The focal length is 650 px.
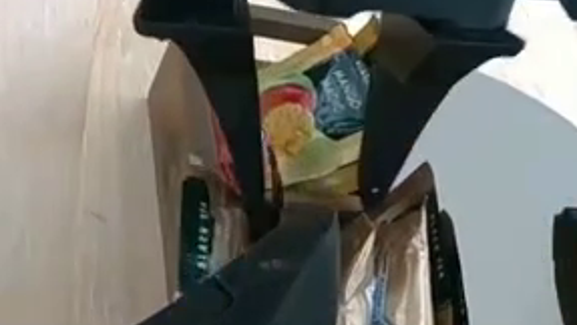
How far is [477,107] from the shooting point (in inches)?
16.32

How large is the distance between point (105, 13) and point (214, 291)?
0.884 feet

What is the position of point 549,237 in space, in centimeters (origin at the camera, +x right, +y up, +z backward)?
(15.5, -4.5, -37.3)

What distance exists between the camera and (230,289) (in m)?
0.074

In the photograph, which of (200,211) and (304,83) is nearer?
(200,211)

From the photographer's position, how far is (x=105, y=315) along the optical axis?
0.785ft

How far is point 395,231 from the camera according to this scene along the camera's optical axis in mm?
205

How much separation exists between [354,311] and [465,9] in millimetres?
100

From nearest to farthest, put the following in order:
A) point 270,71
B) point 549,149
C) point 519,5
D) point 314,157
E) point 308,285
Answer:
1. point 308,285
2. point 314,157
3. point 270,71
4. point 549,149
5. point 519,5

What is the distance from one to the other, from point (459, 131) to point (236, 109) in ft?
0.773

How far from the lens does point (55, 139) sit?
0.269 meters

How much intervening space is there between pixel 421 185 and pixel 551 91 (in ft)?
1.029

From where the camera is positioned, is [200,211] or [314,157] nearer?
[200,211]

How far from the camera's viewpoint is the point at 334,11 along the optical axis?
11.7 centimetres

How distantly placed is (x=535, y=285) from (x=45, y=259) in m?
0.242

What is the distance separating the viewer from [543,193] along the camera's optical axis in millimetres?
394

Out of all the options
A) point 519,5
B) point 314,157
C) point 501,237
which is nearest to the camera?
point 314,157

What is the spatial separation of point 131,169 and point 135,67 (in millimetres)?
56

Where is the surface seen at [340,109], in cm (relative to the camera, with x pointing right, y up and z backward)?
(2.1, 2.1, -25.7)

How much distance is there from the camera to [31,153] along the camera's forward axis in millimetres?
261

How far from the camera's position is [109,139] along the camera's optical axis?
11.00 inches

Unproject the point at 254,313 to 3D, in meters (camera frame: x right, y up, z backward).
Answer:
(-0.003, -0.015, -0.069)

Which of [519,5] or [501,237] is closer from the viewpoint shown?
[501,237]
